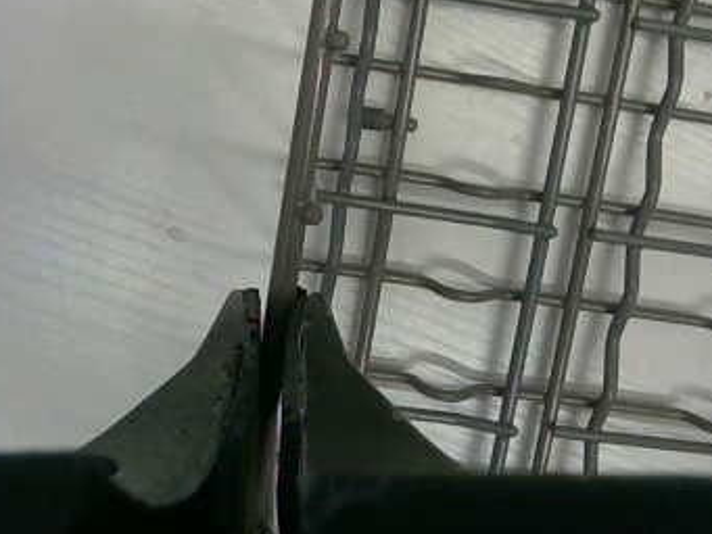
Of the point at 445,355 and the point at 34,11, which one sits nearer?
the point at 34,11

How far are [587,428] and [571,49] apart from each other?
108mm

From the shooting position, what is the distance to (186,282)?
228 millimetres

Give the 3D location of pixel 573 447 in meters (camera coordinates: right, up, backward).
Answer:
(0.063, -0.052, -0.243)

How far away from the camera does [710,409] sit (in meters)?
0.245

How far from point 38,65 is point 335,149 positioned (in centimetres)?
8.3

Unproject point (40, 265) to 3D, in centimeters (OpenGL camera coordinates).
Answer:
(-8.8, 0.0, -22.4)

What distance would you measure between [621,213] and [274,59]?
0.105 m

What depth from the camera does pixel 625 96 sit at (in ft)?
0.729

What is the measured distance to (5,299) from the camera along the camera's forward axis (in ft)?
0.742

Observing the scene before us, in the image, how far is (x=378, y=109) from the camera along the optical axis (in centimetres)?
21.7

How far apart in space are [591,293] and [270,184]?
3.78 inches

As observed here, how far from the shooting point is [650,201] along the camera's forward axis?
0.226m

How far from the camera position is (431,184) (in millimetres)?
224

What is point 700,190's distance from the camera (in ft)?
0.752

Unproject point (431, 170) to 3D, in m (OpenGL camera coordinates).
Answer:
(0.020, 0.027, -0.223)

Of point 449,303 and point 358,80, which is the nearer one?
point 358,80

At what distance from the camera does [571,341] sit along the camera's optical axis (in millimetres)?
234

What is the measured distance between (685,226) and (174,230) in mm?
143

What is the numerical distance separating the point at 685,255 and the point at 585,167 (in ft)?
0.130

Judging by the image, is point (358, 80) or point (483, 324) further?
point (483, 324)
